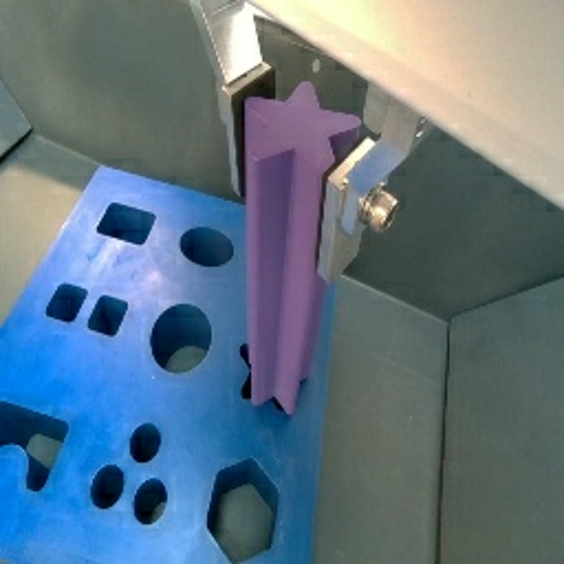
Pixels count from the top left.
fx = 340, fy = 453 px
[request] What's the camera depth reading for the spot at (x=14, y=120) (inches)? Tell me briefly.
[reply] Depth: 15.4 inches.
[request] Give me the range from the camera to the spot at (x=73, y=111). I need it in inches. Tell me briefly.
[reply] It's 14.8 inches away.
[request] Need depth of the spot at (x=402, y=82) from the camera. I need it in inches. Tell me briefly.
[reply] The depth is 2.9 inches.
[request] What's the depth to the spot at (x=133, y=408) (inches)? Tell me briefly.
[reply] Roughly 8.8 inches from the viewpoint.
[request] I need to know which is nearer the camera, the spot at (x=225, y=157) or the spot at (x=203, y=474). Tell me briefly.
[reply] The spot at (x=203, y=474) sits closer.
[request] what depth is the spot at (x=100, y=42) at
I need it in inches. Tell me briefly.
[reply] Estimated at 13.0 inches.
